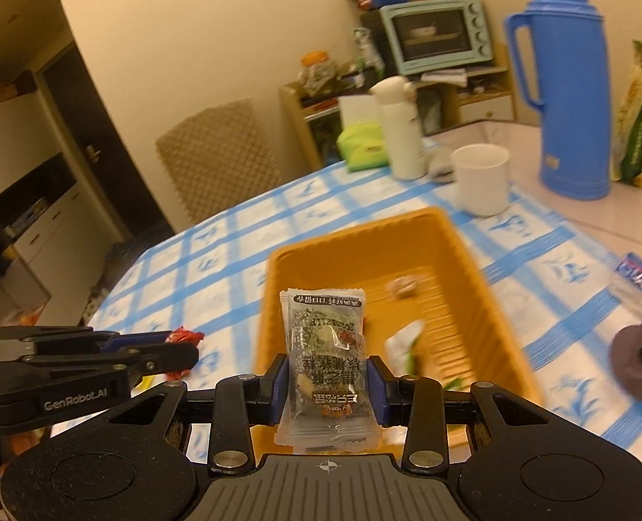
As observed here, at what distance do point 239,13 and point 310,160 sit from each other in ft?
2.471

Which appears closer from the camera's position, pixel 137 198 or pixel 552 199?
pixel 552 199

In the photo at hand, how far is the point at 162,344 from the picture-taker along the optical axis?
0.558 feet

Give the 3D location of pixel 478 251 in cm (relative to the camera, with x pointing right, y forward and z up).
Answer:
(19.8, 38.8, 1.3)

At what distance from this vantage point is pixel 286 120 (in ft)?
4.584

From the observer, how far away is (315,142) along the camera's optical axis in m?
1.151

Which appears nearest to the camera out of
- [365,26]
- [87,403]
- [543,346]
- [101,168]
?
[87,403]

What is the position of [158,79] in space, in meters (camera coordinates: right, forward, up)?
(-0.706, 1.171, 0.801)

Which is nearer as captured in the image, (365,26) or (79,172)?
(365,26)

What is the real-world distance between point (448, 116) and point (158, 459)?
4.615 ft

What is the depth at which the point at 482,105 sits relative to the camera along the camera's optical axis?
1.138 metres

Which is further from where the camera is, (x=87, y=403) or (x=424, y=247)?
(x=424, y=247)

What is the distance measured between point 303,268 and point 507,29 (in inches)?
17.49

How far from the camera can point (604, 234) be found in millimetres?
330

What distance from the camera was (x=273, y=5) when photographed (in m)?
1.107

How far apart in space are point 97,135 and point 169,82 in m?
1.999

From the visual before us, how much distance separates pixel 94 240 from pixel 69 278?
594 mm

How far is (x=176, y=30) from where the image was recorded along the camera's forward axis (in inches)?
42.47

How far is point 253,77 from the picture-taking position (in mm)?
1263

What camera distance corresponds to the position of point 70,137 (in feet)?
7.781

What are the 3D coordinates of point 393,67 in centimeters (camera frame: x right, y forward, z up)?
(27.3, 112.3, 75.5)

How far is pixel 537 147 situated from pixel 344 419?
687 mm

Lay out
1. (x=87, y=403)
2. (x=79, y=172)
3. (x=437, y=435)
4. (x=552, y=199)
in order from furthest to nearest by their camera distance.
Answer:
1. (x=79, y=172)
2. (x=552, y=199)
3. (x=87, y=403)
4. (x=437, y=435)
